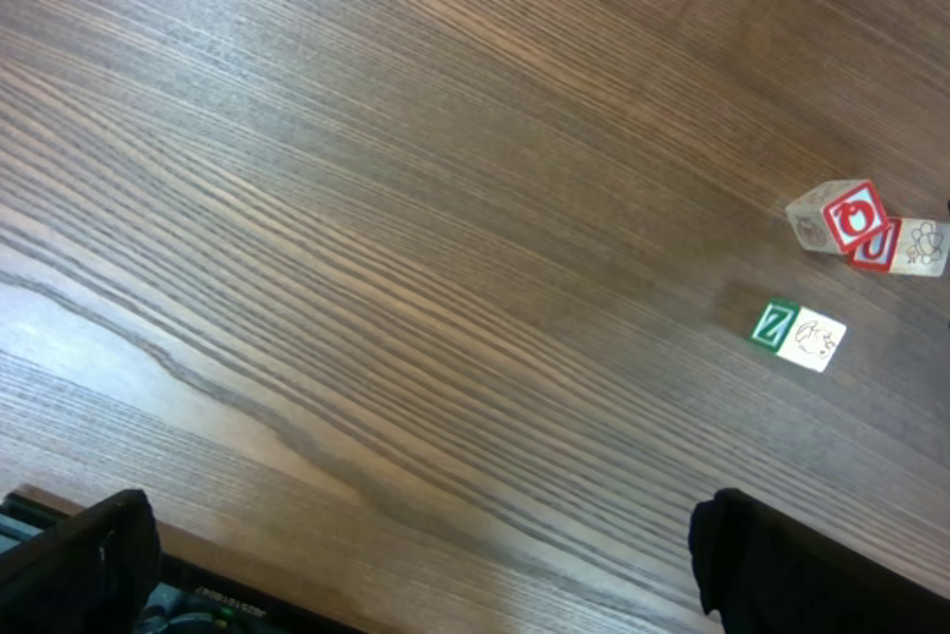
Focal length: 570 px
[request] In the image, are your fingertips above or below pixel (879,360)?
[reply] below
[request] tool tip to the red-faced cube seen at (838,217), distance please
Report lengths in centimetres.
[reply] 31
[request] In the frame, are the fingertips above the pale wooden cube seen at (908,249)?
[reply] no
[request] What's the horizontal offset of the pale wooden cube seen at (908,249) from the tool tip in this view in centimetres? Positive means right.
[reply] 26
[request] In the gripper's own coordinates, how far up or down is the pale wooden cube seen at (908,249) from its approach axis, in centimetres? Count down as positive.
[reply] 3
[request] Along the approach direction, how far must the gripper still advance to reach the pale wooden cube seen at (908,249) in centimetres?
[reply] 22
